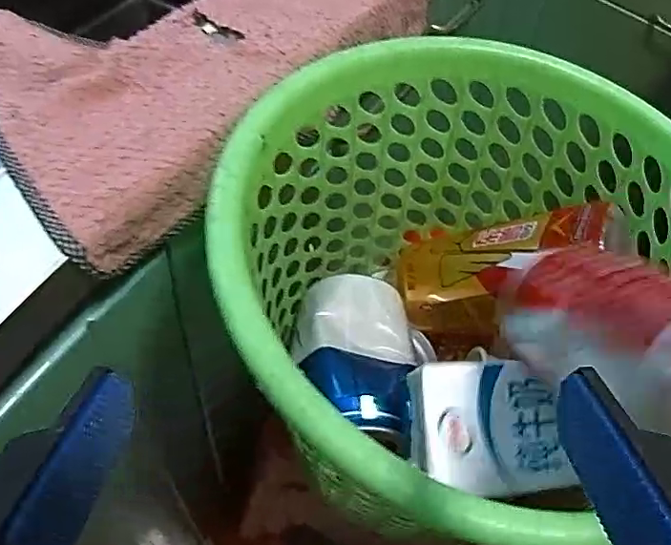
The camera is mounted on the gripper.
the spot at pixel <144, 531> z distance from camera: 50.7 centimeters
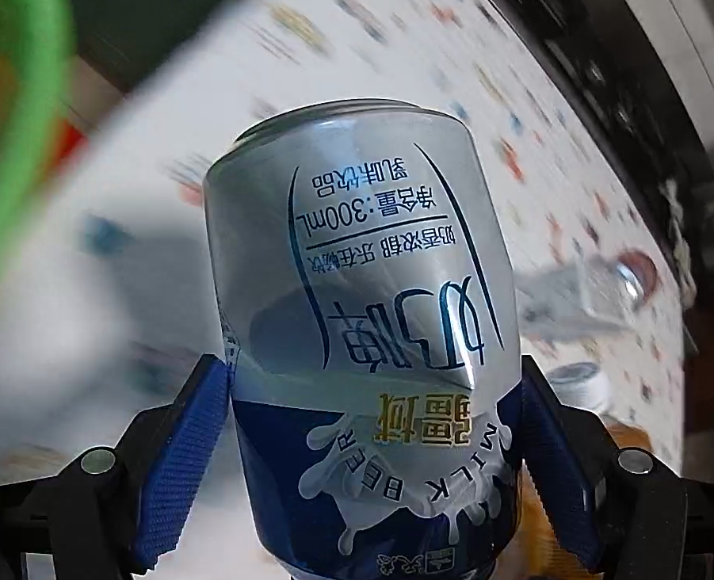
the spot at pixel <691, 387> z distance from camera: 106.4 centimeters
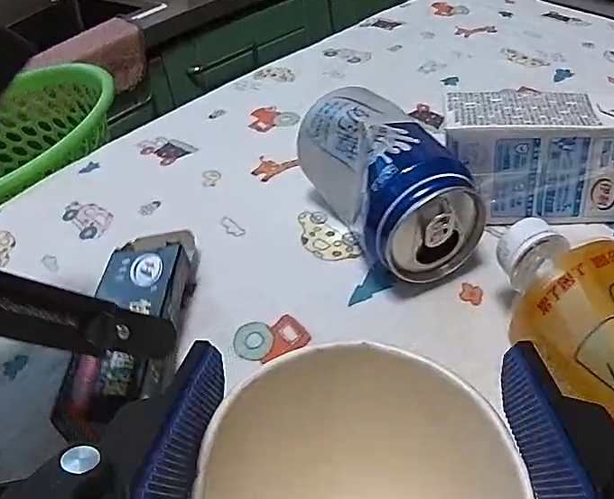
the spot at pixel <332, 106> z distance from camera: 29.1 centimeters
